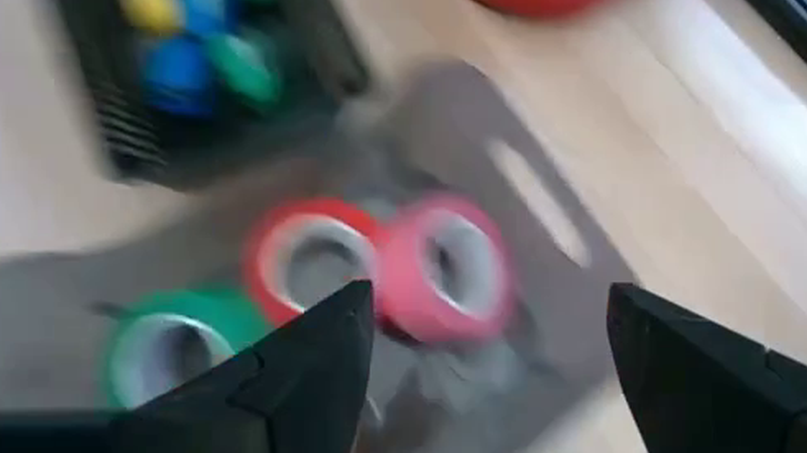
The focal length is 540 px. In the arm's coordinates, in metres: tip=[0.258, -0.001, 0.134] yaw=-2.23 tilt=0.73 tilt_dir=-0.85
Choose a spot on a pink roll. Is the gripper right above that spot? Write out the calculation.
Pink roll: pixel (446, 276)
Where the gripper would land: (413, 363)
Offset right in the image ≈ 0.008 m
Offset up in the image ≈ 0.033 m
Image right, in the arm's axes = (cos(yaw), sin(yaw)) = (cos(-2.23), sin(-2.23)) = (-0.612, -0.790)
Image up, in the arm's axes = (-sin(yaw), cos(yaw)) = (0.790, -0.612)
Move = offset right * image right + offset up * image up = 0.008 * (-0.612, -0.790) + 0.033 * (0.790, -0.612) = (0.021, -0.027) m
New position = tip + move = (0.258, -0.001) + (0.021, -0.027) = (0.279, -0.028) m
Length of the move = sqrt(0.021^2 + (-0.027)^2) = 0.034 m
Lined up (within 0.02 m)? 0.034 >= 0.02, so no
